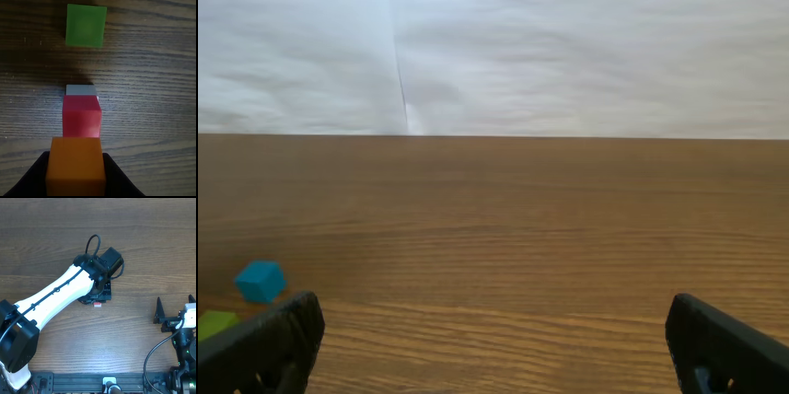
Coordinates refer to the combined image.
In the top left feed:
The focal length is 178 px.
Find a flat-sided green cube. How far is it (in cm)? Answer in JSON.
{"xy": [86, 24], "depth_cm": 11.8}
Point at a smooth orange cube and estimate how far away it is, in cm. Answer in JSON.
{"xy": [76, 160], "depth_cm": 8.1}
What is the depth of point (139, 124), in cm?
17.8
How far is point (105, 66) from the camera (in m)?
0.15
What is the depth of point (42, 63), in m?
0.15
